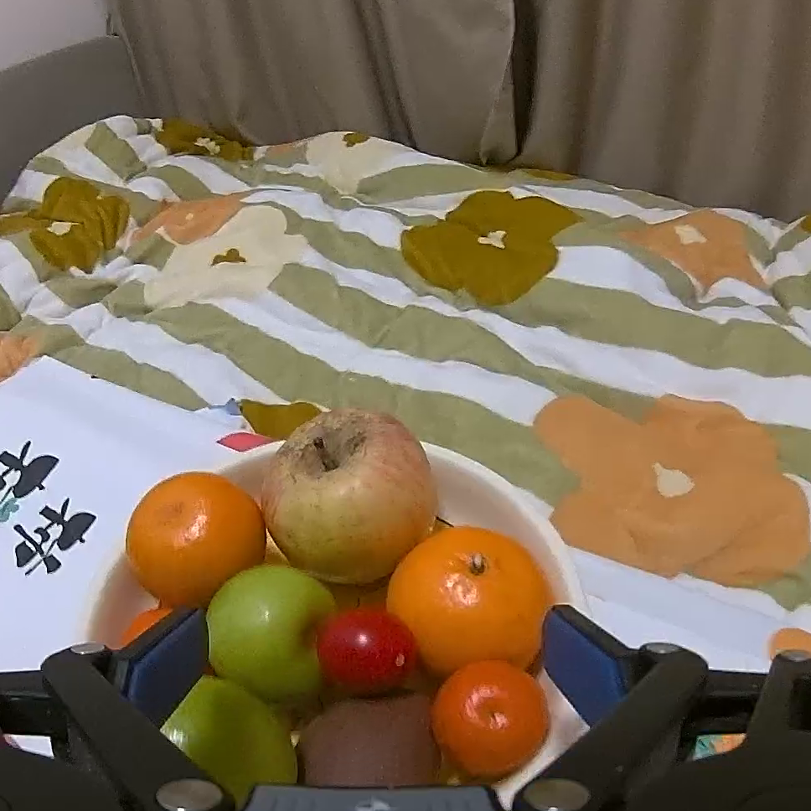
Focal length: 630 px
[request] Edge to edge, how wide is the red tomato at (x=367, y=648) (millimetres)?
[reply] 33 mm
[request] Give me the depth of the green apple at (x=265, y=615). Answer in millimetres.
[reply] 204 mm
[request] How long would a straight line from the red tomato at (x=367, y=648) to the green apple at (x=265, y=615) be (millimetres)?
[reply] 37 mm
